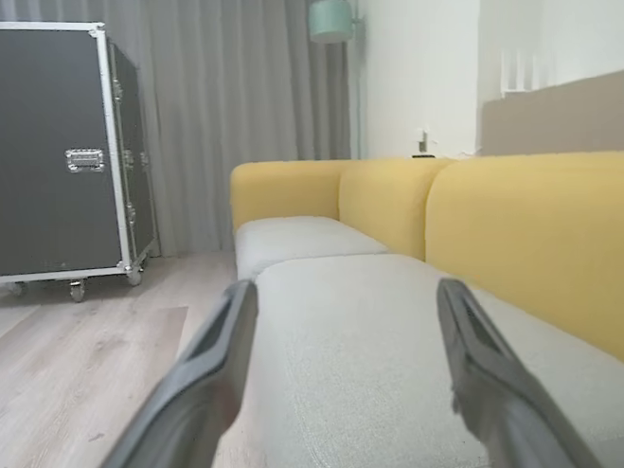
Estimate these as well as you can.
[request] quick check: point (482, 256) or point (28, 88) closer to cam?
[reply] point (482, 256)
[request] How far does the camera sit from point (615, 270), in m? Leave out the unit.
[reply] 0.78
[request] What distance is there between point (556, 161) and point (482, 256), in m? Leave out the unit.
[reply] 0.32
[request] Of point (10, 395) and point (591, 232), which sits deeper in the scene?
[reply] point (10, 395)
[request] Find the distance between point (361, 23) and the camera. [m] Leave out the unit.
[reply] 3.22
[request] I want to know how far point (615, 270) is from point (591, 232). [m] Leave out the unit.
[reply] 0.09
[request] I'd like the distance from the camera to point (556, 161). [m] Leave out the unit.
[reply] 1.03
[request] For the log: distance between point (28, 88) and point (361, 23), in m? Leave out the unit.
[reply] 2.08
